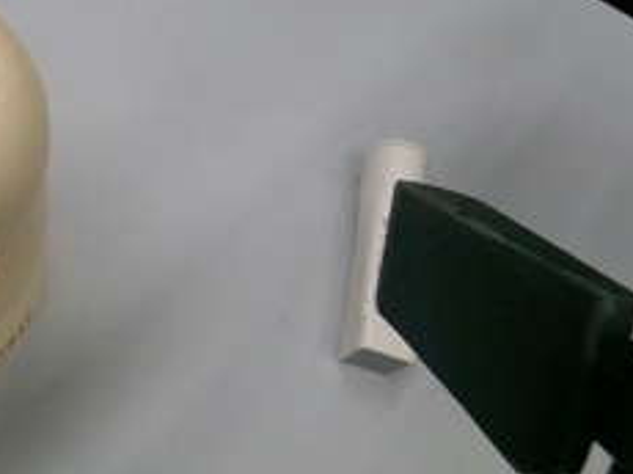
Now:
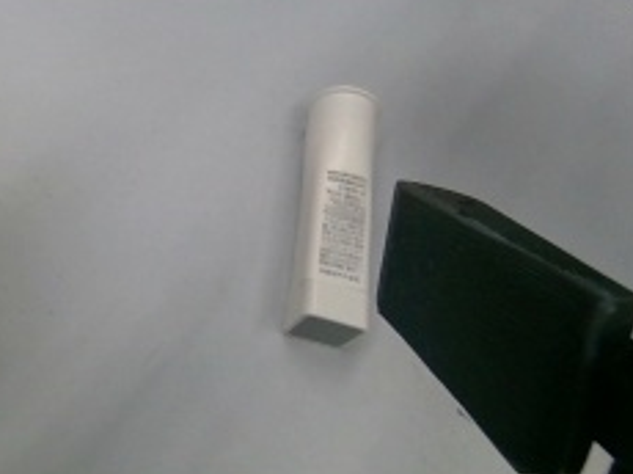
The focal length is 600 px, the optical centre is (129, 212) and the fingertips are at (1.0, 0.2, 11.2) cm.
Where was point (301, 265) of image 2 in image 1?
[356, 302]
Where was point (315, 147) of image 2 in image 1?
[369, 195]
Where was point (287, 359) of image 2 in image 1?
[341, 384]
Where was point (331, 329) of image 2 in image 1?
[382, 360]
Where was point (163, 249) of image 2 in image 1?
[233, 282]
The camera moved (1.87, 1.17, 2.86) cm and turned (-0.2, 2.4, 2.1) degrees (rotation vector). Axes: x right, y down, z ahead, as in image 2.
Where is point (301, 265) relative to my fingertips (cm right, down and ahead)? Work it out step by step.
In image 1: (356, 302)
Lens distortion: small
Corrected for the turn = (356, 302) rotated by (0.2, -2.4, -2.1) degrees = (331, 291)
Disparity in x = 331 - 301 = 30 px
Pixels from centre = 331 - 129 = 202 px
Depth = (focal length * move right - pixels from centre * move ahead) / disparity = (600 * 1.87 - 202 * 2.86) / 30 = (1122 - 577.72) / 30 = 544.28 / 30 = 18.1 cm
Right of the camera = (x - centre x) * depth / focal length = (301 - 129) * 18.1 / 600 = 5.2 cm
Down from the camera = (y - centre y) * depth / focal length = (265 - 212) * 18.1 / 600 = 1.6 cm
Offset = (right, down, depth) - fingertips = (5.2, 1.6, 18.1) - (1.0, 0.2, 11.2) = (4.2, 1.4, 6.9) cm
Between the fingers? no
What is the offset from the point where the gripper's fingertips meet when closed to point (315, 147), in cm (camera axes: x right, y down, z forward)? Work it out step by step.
In image 1: (369, 195)
Lens distortion: small
Corrected for the turn = (369, 195) rotated by (0.2, -2.4, -2.1) degrees = (340, 185)
Disparity in y = 185 - 147 = 38 px
Pixels from centre = 185 - 212 = -27 px
Depth = (focal length * move down - pixels from centre * move ahead) / disparity = (600 * 1.17 - (-27) * 2.86) / 38 = (702 - (-77.22)) / 38 = 779.22 / 38 = 20.5 cm
Right of the camera = (x - centre x) * depth / focal length = (315 - 129) * 20.5 / 600 = 6.4 cm
Down from the camera = (y - centre y) * depth / focal length = (147 - 212) * 20.5 / 600 = -2.2 cm
Offset = (right, down, depth) - fingertips = (6.4, -2.2, 20.5) - (1.0, 0.2, 11.2) = (5.4, -2.4, 9.3) cm
Between the fingers? no
